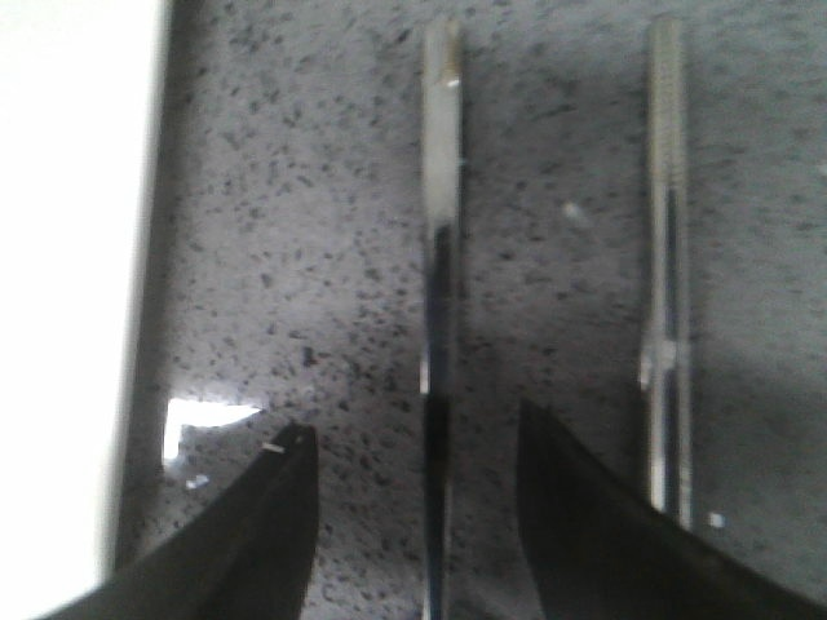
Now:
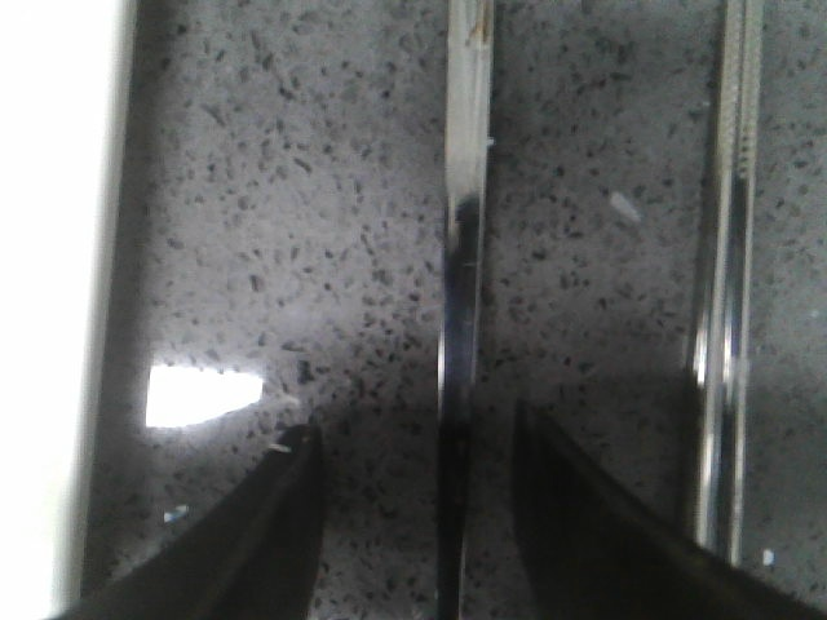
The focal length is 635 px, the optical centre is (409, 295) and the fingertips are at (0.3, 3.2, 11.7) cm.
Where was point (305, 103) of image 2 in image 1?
[306, 130]
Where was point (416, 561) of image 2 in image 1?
[408, 523]
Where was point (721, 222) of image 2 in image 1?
[659, 230]
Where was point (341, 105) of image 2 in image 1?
[336, 131]
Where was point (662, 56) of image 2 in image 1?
[601, 90]
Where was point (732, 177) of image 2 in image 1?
[666, 190]
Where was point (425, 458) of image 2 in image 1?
[413, 432]
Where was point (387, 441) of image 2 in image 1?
[380, 416]
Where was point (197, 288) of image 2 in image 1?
[215, 285]
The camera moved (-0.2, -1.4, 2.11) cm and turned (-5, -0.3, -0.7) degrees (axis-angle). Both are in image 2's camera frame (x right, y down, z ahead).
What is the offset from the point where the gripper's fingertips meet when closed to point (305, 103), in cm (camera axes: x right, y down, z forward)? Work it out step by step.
In image 1: (306, 130)
Lens distortion: small
With the camera's turn undone = (306, 130) rotated by (5, 0.3, 0.7) degrees = (309, 68)
Shift in y = 68 - 103 = -35 px
Pixels from centre = 68 - 295 = -227 px
Depth = (focal length * move down - pixels from centre * move ahead) / shift = (635 * (-1.4) - (-227) * 2.11) / (-35) = (-889 - (-478.97)) / (-35) = -410.03 / (-35) = 11.7 cm
Right of the camera = (x - centre x) * depth / focal length = (305 - 409) * 11.7 / 635 = -1.9 cm
Down from the camera = (y - centre y) * depth / focal length = (103 - 295) * 11.7 / 635 = -3.5 cm
From the fingertips = (right, down, depth) - fingertips = (-1.9, -3.5, 11.7) - (0.3, 3.2, 11.7) = (-2.2, -6.7, 0.0) cm
Between the fingers? no
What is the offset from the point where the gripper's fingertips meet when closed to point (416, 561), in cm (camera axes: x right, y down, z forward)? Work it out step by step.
In image 1: (408, 523)
Lens distortion: small
With the camera's turn undone = (408, 523) rotated by (5, 0.3, 0.7) degrees = (409, 462)
Shift in y = 462 - 561 = -99 px
Pixels from centre = 462 - 295 = 167 px
Depth = (focal length * move down - pixels from centre * move ahead) / shift = (635 * (-1.4) - 167 * 2.11) / (-99) = (-889 - 352.37) / (-99) = -1241.37 / (-99) = 12.5 cm
Right of the camera = (x - centre x) * depth / focal length = (416 - 409) * 12.5 / 635 = 0.1 cm
Down from the camera = (y - centre y) * depth / focal length = (561 - 295) * 12.5 / 635 = 5.2 cm
From the fingertips = (right, down, depth) - fingertips = (0.1, 5.2, 12.5) - (0.3, 3.2, 11.7) = (-0.2, 2.0, 0.8) cm
Between the fingers? no
